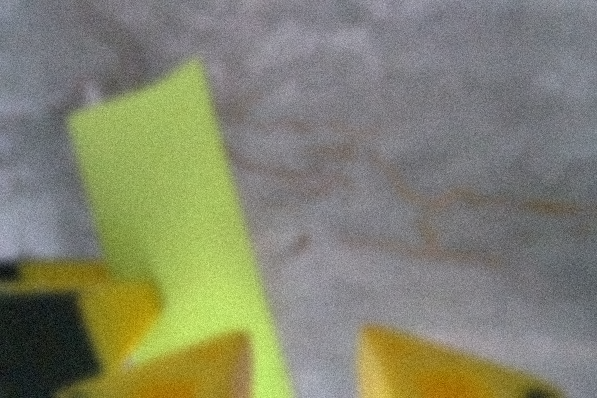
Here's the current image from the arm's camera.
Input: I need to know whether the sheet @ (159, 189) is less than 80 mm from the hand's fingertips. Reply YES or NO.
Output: NO
